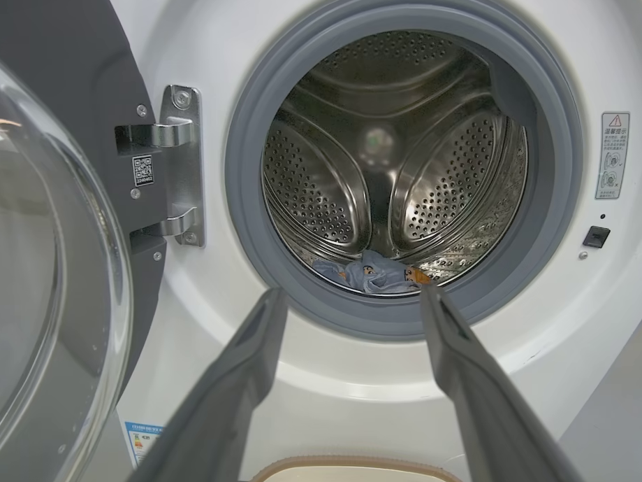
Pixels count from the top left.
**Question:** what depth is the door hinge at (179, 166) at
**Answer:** Roughly 301 mm.

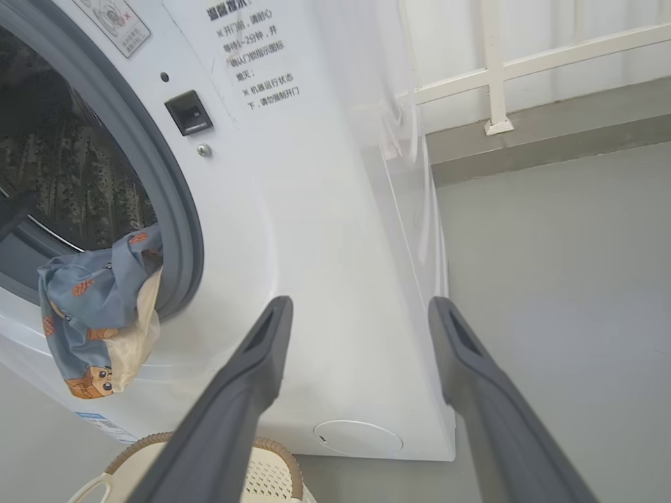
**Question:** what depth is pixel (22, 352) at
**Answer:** Roughly 429 mm.

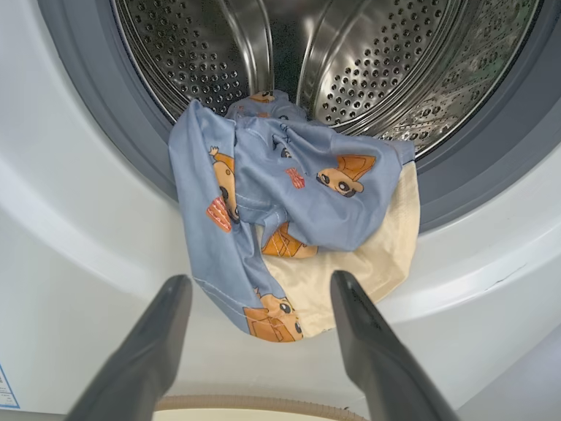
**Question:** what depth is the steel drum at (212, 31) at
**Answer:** Roughly 484 mm.

